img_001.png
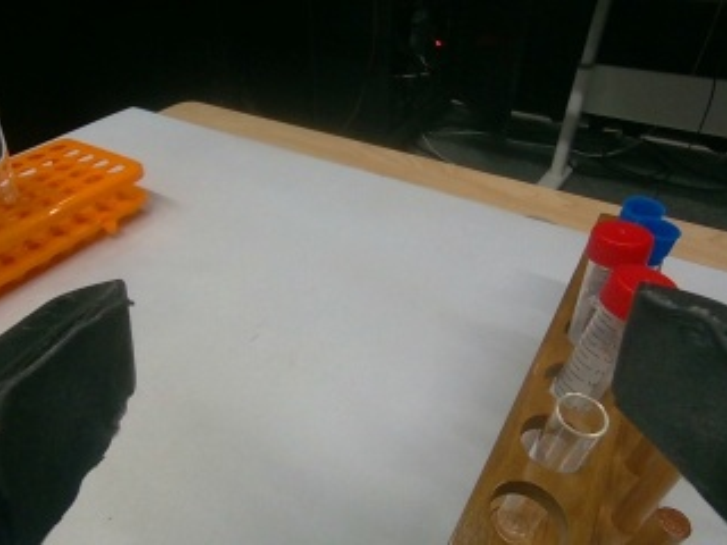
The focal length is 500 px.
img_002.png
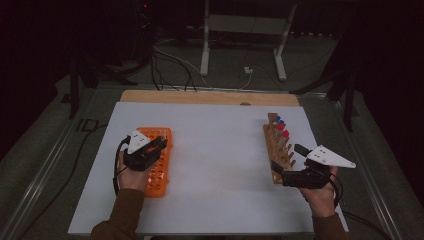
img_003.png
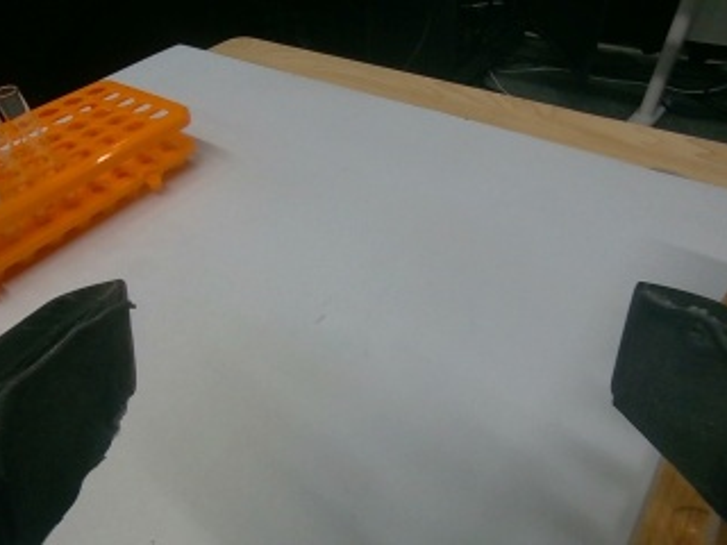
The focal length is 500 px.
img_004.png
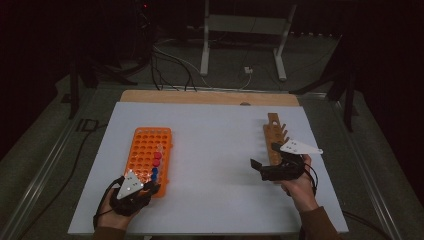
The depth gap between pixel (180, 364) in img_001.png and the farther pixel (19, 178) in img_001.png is 0.095 m.
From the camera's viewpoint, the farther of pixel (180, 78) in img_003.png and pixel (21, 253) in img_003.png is pixel (180, 78) in img_003.png.
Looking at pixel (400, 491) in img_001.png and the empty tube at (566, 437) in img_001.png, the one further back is pixel (400, 491) in img_001.png.
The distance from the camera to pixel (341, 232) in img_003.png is 0.328 m.
